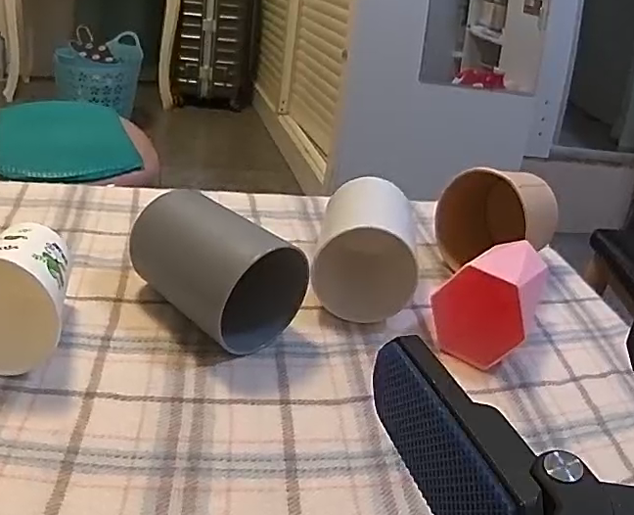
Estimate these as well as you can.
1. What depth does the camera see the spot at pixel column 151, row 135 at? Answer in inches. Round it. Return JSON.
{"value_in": 86}
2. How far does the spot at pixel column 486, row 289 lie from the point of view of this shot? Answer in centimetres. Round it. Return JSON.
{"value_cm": 37}
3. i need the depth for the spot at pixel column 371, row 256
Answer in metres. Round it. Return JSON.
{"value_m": 0.39}
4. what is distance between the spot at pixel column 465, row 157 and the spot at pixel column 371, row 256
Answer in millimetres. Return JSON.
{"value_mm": 1399}
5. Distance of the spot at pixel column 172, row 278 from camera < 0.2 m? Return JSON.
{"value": false}
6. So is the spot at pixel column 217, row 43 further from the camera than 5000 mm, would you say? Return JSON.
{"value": false}
